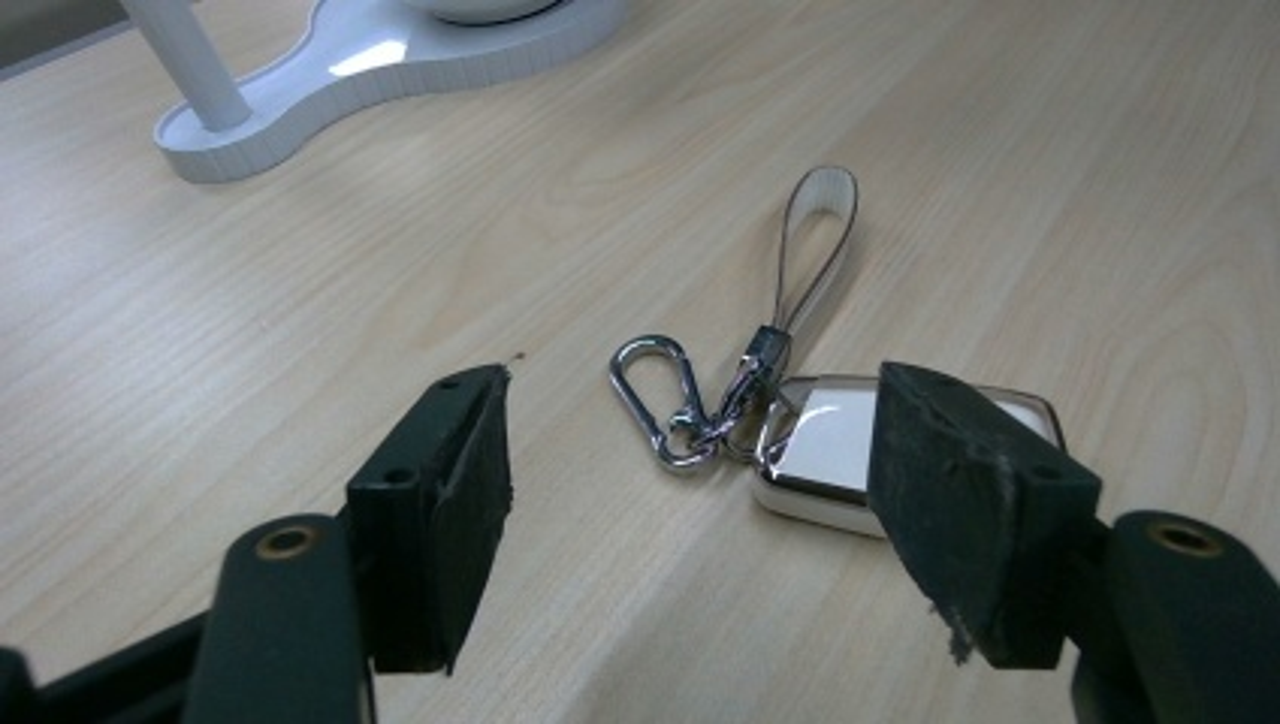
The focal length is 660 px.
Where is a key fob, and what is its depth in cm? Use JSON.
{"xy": [819, 417], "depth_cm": 15.8}
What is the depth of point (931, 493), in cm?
8.4
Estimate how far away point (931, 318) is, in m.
0.190
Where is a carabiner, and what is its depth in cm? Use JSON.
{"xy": [689, 423], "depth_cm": 16.9}
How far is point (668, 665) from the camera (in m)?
0.135
